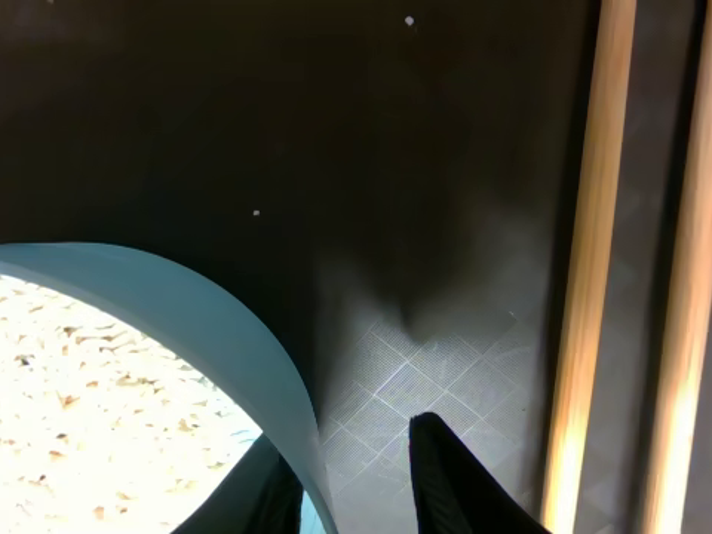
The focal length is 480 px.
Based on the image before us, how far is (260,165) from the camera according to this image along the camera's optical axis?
10.6 cm

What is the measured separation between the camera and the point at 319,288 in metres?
0.114

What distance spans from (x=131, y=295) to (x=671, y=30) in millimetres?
112

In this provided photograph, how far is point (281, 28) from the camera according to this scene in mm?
97

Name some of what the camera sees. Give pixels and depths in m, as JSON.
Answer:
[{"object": "small light blue cup", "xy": [220, 319], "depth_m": 0.095}]

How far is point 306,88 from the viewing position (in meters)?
0.100

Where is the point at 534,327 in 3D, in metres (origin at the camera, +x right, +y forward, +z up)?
(0.042, 0.114, -0.014)

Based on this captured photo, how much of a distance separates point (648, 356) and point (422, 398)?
0.055m

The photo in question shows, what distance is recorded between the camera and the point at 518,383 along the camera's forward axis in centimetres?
11.9

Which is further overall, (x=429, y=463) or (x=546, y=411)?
(x=546, y=411)

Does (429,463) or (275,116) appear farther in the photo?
(275,116)

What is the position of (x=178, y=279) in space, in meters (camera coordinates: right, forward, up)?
(-0.038, 0.102, -0.003)

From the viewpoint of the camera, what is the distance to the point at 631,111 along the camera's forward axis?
0.098 m

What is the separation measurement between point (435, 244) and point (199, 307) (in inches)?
2.06

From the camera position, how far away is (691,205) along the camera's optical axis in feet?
0.333

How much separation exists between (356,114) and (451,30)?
2.5 centimetres

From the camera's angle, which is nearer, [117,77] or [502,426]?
[117,77]

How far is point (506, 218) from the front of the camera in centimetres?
10.6
